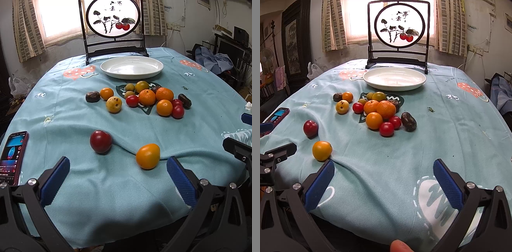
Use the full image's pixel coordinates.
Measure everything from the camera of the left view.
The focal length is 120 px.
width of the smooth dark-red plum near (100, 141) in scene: 39 millimeters.
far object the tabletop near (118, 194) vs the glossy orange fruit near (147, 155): The glossy orange fruit.
